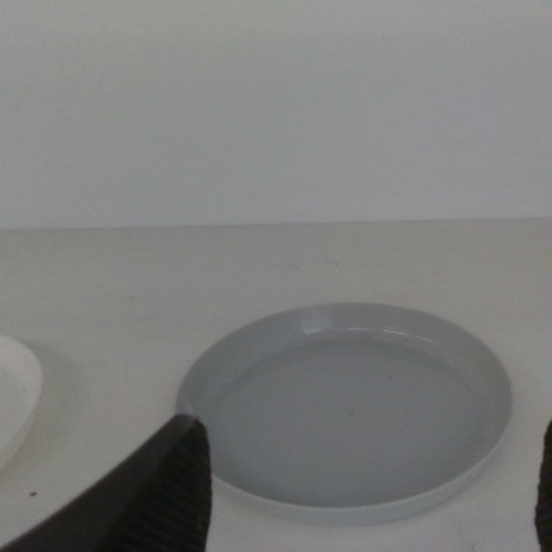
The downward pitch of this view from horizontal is 26 degrees.
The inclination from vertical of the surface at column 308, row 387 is 90 degrees.
